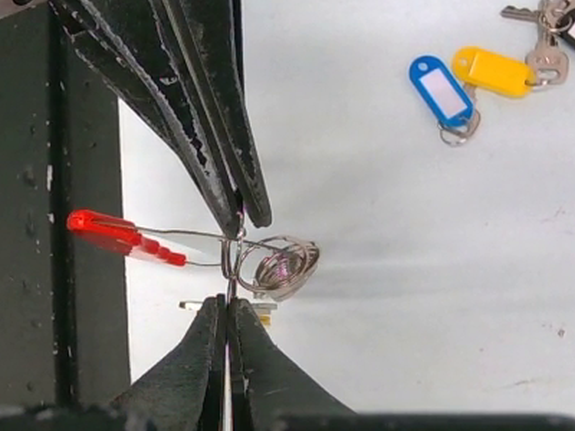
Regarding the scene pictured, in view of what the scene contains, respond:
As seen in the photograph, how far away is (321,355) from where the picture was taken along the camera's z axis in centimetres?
32.1

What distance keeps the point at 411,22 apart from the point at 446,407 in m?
0.23

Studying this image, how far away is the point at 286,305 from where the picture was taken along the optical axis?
0.32m

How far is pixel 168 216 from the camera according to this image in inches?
12.91

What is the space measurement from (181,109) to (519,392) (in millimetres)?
280

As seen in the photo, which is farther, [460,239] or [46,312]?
[460,239]

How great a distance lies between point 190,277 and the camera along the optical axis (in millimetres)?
322

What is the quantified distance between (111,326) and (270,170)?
0.431 feet

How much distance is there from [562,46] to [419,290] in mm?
174

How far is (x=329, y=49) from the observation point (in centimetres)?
35.2

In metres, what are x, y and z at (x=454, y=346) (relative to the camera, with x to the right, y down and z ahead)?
(0.095, 0.075, 0.327)

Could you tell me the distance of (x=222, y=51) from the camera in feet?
0.41

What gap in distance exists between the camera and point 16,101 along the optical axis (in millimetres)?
330

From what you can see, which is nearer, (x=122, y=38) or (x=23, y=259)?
(x=122, y=38)

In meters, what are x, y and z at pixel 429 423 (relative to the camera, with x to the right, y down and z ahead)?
(0.009, 0.013, 0.034)

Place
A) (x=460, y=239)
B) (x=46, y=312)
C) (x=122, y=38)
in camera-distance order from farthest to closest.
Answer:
1. (x=460, y=239)
2. (x=46, y=312)
3. (x=122, y=38)

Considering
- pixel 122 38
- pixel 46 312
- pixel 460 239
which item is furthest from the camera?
pixel 460 239

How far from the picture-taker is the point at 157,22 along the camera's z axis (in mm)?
119

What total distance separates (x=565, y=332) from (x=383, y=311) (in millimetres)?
105

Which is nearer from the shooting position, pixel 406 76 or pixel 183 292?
pixel 183 292

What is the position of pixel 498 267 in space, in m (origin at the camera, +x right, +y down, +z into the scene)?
(0.121, 0.031, 0.336)

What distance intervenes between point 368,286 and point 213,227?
0.10 metres

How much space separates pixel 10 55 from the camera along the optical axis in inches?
13.14
